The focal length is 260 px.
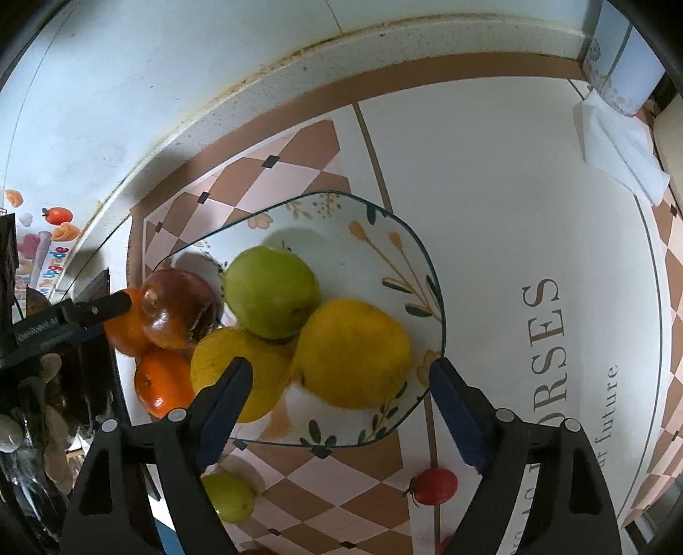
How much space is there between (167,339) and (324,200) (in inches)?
5.77

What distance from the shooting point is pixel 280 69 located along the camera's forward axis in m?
0.160

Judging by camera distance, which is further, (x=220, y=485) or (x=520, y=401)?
(x=220, y=485)

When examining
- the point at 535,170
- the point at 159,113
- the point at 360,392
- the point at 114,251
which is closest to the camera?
the point at 360,392

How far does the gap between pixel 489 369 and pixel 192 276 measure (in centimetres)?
21.7

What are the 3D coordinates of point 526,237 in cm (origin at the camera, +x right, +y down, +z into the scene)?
(12.2, -3.5, 13.9)

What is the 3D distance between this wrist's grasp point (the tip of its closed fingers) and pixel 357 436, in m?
0.054

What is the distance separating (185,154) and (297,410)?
11.13 inches

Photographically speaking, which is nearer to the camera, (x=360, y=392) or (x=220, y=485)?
(x=360, y=392)

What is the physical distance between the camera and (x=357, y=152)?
17.9 centimetres

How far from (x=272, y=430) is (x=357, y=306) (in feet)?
0.380

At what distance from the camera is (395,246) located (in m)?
0.145

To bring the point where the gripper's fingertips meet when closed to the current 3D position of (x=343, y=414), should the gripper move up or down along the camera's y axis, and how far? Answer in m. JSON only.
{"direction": "down", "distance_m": 0.043}

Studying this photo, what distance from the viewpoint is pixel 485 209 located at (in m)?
0.149

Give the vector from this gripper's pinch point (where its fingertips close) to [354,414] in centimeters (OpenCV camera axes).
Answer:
(0.8, 4.1, 2.4)

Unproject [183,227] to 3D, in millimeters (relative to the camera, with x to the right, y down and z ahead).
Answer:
(-163, -66, 236)

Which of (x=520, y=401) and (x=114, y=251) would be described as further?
(x=114, y=251)

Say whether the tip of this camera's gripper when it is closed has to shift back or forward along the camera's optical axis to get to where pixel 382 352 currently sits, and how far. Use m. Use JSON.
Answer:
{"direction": "back", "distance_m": 0.018}

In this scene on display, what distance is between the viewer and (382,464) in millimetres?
161

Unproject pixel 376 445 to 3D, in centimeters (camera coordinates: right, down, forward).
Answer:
(2.6, 11.0, 16.3)

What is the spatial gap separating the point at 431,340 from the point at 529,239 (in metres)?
0.097

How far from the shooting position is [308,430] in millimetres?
157

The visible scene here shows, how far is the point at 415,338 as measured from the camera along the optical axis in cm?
14.3

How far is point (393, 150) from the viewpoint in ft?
0.559

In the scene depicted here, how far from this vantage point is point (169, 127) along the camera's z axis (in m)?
0.193

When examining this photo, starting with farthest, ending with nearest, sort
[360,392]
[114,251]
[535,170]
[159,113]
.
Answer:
1. [114,251]
2. [159,113]
3. [535,170]
4. [360,392]

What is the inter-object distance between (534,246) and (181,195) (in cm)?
33.1
